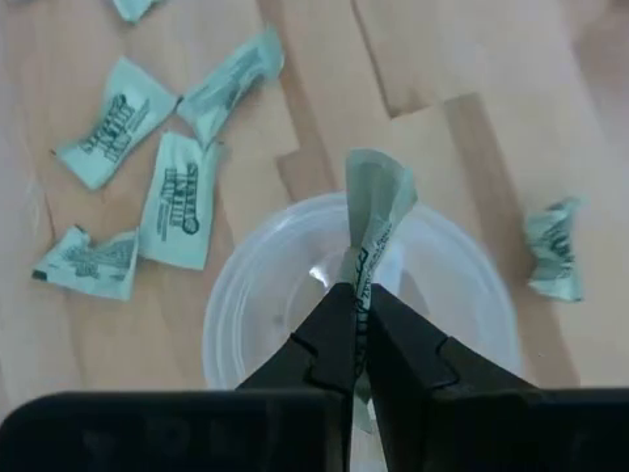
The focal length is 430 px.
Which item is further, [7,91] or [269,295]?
[7,91]

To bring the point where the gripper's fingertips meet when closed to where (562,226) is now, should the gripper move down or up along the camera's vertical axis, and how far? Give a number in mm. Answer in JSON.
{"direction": "up", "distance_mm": 22}

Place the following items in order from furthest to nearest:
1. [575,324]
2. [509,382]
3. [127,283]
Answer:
[127,283] → [575,324] → [509,382]

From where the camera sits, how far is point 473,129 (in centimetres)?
19.2

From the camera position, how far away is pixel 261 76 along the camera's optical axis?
0.20 meters

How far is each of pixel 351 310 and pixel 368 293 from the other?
0.01 m

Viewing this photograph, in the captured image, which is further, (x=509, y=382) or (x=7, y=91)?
(x=7, y=91)

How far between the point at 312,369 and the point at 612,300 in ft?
0.57

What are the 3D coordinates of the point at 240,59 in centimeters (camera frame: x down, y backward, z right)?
(-8.5, -20.6, -3.6)

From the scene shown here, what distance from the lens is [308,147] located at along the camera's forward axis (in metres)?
0.20

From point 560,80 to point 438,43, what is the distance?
5.7cm

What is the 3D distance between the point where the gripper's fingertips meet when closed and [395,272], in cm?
8.9

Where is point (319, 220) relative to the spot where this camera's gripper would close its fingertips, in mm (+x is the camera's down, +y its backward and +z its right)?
(-25, -87, -11)

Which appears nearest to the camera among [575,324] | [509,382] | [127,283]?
[509,382]

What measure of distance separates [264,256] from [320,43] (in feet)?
0.34

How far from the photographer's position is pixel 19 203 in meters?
0.22

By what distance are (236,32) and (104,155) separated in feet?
0.29

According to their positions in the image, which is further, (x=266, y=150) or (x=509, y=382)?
(x=266, y=150)

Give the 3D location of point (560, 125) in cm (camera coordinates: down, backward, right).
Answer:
(-5.0, -18.7, 11.1)

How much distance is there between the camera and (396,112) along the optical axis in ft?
0.65

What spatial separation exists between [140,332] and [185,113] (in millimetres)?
109

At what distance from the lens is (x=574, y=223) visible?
0.604ft

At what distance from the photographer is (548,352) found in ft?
0.60

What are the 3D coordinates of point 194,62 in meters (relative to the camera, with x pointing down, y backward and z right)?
(-0.086, -0.211, -0.059)

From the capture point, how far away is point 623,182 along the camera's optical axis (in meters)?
0.18

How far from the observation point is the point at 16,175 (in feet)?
0.72

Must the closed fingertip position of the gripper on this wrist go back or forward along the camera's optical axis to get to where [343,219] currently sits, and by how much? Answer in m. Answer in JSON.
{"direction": "forward", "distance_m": 0.085}
